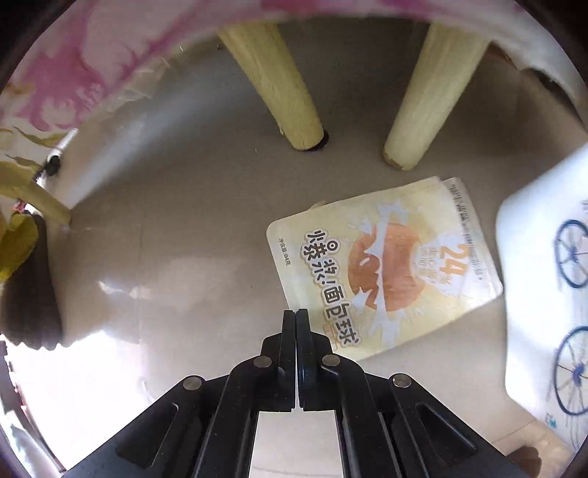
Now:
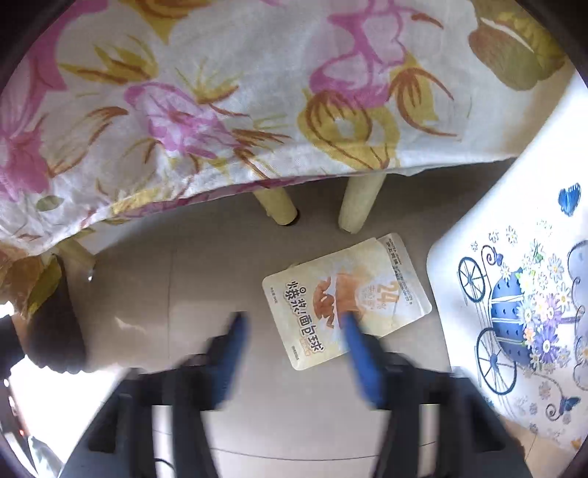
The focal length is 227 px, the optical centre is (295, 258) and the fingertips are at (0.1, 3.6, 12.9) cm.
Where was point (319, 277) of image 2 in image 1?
[359, 227]
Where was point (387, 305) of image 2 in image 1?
[453, 279]
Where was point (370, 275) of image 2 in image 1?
[432, 232]
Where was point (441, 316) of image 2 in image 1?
[509, 303]
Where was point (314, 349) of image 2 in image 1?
[345, 341]
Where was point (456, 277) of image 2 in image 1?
[551, 247]
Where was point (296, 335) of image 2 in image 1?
[317, 318]
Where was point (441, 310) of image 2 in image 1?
[511, 294]
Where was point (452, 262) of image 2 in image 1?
[545, 226]
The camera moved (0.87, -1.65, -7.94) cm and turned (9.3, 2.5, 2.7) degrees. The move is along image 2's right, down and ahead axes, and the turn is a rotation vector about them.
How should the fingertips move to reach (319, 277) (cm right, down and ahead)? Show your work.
Match in image 1: (359, 227)
Lens distortion: small
Corrected for the turn = (359, 227) rotated by (-9.3, -2.5, -2.7) degrees = (347, 261)
Parallax in x = 347 - 319 = 28 px
Pixels from centre = 347 - 295 = 52 px
Depth = (focal length * move right - pixels from centre * move ahead) / parallax = (227 * 0.87 - 52 * (-7.94)) / 28 = (197.49 - (-412.88)) / 28 = 610.37 / 28 = 21.8 cm
Right of the camera = (x - centre x) * depth / focal length = (319 - 295) * 21.8 / 227 = 2.3 cm
Down from the camera = (y - centre y) * depth / focal length = (277 - 258) * 21.8 / 227 = 1.8 cm
From the fingertips = (right, down, depth) - fingertips = (2.3, 1.8, 21.8) - (0.1, 3.6, 12.9) = (2.2, -1.8, 8.9) cm
Would closing now pinch that exact spot? no
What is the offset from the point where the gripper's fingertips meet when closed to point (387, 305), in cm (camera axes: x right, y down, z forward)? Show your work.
Match in image 1: (453, 279)
Lens distortion: too large to triangulate
Estimated depth: about 20.0 cm
Right of the camera: about 8.7 cm
Down from the camera: about 4.5 cm
From the fingertips = (right, down, depth) - fingertips = (8.7, 4.5, 20.0) - (0.1, 3.6, 12.9) = (8.6, 0.9, 7.1) cm
Would closing now pinch that exact spot? no
